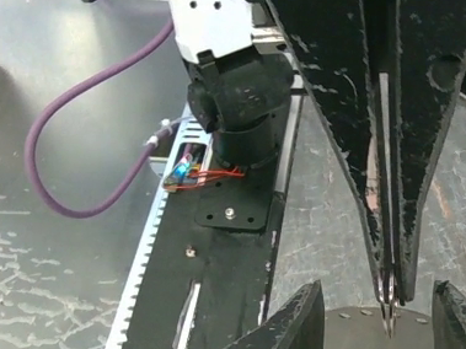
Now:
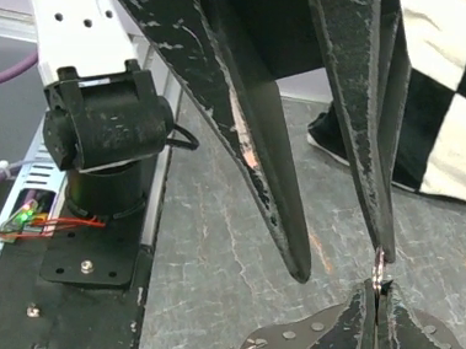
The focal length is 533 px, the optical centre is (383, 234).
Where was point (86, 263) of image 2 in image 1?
[230, 210]
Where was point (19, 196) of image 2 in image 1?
[178, 149]
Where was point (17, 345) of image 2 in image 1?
[180, 280]
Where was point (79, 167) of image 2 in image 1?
[221, 129]
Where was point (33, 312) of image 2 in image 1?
[191, 253]
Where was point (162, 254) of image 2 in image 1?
[293, 200]
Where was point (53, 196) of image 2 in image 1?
[204, 148]
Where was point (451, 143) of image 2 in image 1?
out of view
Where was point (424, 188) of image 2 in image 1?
out of view
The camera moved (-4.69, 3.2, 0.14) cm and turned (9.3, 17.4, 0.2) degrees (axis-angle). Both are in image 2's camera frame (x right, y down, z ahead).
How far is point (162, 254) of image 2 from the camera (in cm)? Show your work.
Same point in image 1: (293, 200)
Lens distortion: small
Corrected for the turn = (293, 200) rotated by (-9.3, -17.4, -0.2) degrees = (111, 289)
Parallax in x = 111 - 162 = -51 px
Pixels from centre = 111 - 383 = -272 px
Depth = (focal length * move right - pixels from centre * move ahead) / parallax = (533 * (-4.69) - (-272) * 0.14) / (-51) = (-2499.77 - (-38.08)) / (-51) = -2461.69 / (-51) = 48.3 cm
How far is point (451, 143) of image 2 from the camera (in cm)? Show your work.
Same point in image 1: out of view, so can't triangulate
Depth ≈ 60.4 cm
